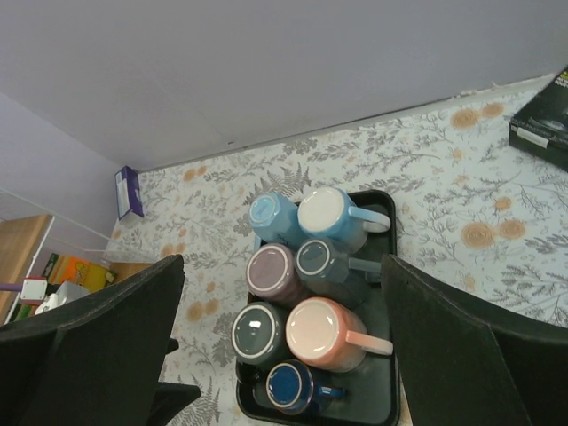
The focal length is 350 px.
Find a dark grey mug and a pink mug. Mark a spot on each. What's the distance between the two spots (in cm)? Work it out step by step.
Dark grey mug: at (334, 274), depth ≈ 43.8 cm
Pink mug: at (328, 337), depth ≈ 41.5 cm
Difference across the image ≈ 7.2 cm
Depth difference = 43.8 − 41.5 = 2.3 cm
Straight-line distance = √(difference across the image² + depth difference²) = √(7.2² + 2.3²) = 7.6 cm
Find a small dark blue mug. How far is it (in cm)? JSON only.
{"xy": [298, 390], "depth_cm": 41.5}
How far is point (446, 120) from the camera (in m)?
0.568
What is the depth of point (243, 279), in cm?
63.5
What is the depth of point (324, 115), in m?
0.692
